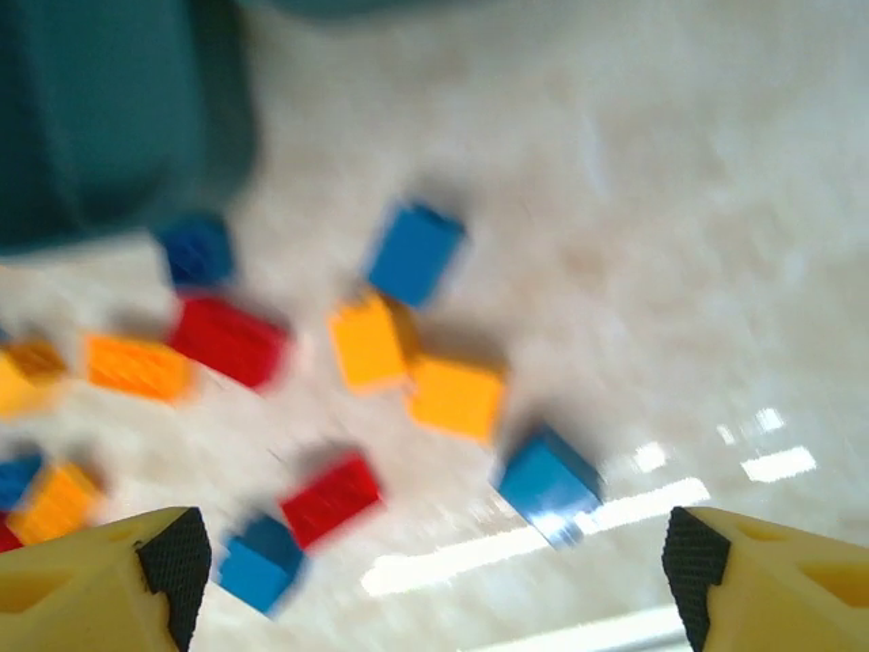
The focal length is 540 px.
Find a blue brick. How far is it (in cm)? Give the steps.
Pixel: (261, 567)
Edge pixels: (232, 540), (290, 585)
Size in pixels = √((290 - 232)² + (585 - 540)²) = 73 px
Real size ≈ 3.9 cm
Depth = focal length · real size / size in pixels = 540 · 3.9 / 73 = 28.8 cm
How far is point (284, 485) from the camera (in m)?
0.311
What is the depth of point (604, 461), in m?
0.260
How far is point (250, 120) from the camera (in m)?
0.276
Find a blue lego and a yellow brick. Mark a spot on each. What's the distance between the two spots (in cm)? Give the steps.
Blue lego: pixel (421, 241), depth ≈ 23.9 cm
Yellow brick: pixel (375, 340), depth ≈ 25.1 cm
Difference in the image plane ≈ 5.0 cm
Depth difference = 25.1 - 23.9 = 1.2 cm
Distance = √(difference in the image plane² + depth difference²) = √(5.0² + 1.2²) = 5.1 cm
